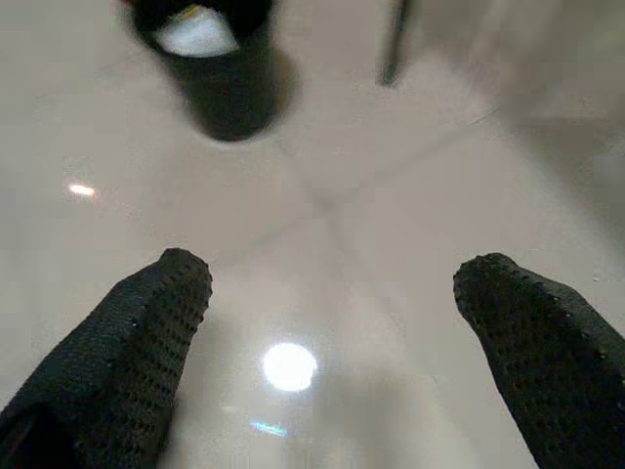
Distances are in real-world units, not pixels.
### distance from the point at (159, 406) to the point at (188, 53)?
Best guess: 31.5 inches.

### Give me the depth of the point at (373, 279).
28.0 inches.

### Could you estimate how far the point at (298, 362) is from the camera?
Maybe 25.1 inches.

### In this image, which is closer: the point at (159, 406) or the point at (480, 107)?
The point at (159, 406), by the look of it.

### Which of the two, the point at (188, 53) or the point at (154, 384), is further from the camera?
I think the point at (188, 53).

